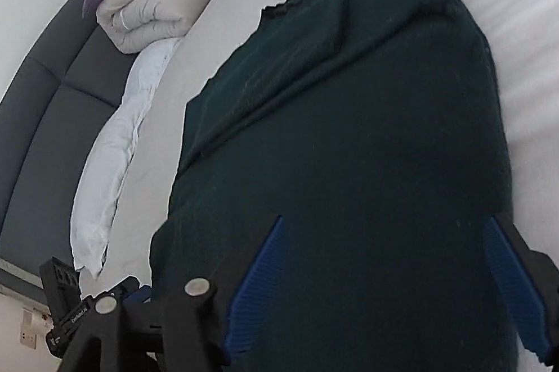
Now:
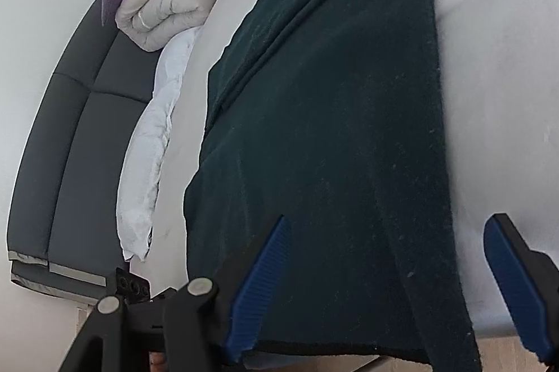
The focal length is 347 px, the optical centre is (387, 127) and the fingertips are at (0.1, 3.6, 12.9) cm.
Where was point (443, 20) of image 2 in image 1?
[512, 154]
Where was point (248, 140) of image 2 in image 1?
[234, 206]
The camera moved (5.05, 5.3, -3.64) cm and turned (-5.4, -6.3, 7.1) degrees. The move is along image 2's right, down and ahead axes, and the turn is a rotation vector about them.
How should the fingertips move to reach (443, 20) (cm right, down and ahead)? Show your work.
Match in image 1: (512, 154)
Lens distortion: small
Without the rotation = (512, 154) rotated by (5.4, 6.3, -7.1) degrees = (557, 103)
Disparity in x = 557 - 443 = 114 px
Pixels from centre = 557 - 387 = 170 px
Depth = (focal length * move right - pixels from centre * move ahead) / disparity = (347 * 5.05 - 170 * (-3.64)) / 114 = (1752.35 - (-618.8)) / 114 = 2371.15 / 114 = 20.8 cm
Right of the camera ≈ 3.5 cm
Down from the camera ≈ -6.7 cm
From the fingertips = (right, down, depth) - fingertips = (3.5, -6.7, 20.8) - (0.1, 3.6, 12.9) = (3.4, -10.3, 7.9) cm
Is that point where the fingertips would close? no
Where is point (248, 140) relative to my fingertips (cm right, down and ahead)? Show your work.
Match in image 1: (234, 206)
Lens distortion: too large to triangulate
Estimated depth ≈ 34.7 cm
Right of the camera ≈ -14.7 cm
Down from the camera ≈ 1.4 cm
From the fingertips = (right, down, depth) - fingertips = (-14.7, 1.4, 34.7) - (0.1, 3.6, 12.9) = (-14.8, -2.2, 21.8) cm
Is that point where the fingertips would close? no
